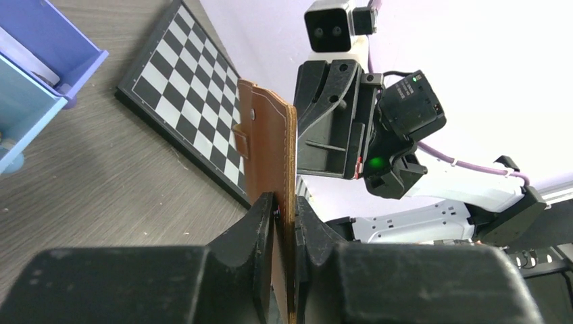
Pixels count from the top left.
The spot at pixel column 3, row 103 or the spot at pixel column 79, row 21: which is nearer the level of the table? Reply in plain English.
It's the spot at pixel column 79, row 21.
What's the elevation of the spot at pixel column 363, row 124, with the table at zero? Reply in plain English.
It's 25 centimetres up.
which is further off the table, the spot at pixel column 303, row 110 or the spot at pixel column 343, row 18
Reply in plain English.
The spot at pixel column 343, row 18 is higher.
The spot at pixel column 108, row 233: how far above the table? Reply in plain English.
It's 0 centimetres up.
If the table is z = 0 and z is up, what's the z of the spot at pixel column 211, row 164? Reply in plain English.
Its height is 2 centimetres.
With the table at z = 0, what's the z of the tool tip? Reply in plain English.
The tips are 21 centimetres up.
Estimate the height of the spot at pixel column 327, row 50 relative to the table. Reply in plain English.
Its height is 25 centimetres.
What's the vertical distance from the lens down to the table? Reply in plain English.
The camera is at 26 centimetres.
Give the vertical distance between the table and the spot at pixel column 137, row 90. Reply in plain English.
Its height is 2 centimetres.
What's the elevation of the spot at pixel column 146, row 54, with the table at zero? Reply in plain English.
Its height is 2 centimetres.
